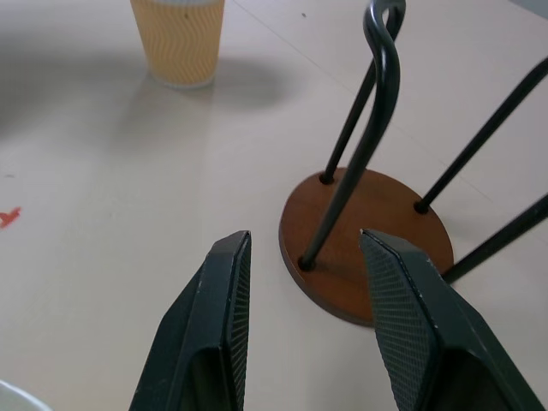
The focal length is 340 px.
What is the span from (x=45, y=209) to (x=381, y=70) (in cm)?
19.2

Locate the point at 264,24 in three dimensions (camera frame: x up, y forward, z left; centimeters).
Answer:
(19.6, 36.0, 0.6)

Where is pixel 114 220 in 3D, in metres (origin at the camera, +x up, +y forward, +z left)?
(-0.008, 0.196, 0.091)

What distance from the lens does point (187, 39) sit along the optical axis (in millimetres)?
239

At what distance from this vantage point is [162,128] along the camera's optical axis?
24.7 centimetres

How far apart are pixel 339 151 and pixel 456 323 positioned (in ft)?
0.51

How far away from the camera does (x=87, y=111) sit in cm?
24.4

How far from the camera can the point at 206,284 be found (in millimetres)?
70

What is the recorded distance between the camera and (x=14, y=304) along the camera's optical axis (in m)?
0.16

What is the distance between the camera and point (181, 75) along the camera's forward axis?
0.865ft

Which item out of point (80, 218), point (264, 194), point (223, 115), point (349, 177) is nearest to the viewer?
point (349, 177)

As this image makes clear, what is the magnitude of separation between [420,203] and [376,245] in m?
0.15

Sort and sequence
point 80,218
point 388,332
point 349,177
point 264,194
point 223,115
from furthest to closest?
point 223,115
point 264,194
point 80,218
point 349,177
point 388,332

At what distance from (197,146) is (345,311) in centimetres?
14.9

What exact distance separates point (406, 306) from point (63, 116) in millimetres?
257

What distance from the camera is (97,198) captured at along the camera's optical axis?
20.3 centimetres

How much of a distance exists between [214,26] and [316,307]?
206 mm

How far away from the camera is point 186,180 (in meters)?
0.22

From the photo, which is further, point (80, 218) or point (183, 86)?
point (183, 86)

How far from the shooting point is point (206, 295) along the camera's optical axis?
0.07 meters

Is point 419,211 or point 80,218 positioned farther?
point 419,211

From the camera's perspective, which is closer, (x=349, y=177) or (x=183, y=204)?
(x=349, y=177)

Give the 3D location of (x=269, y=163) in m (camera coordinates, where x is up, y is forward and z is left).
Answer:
(0.031, 0.243, 0.001)
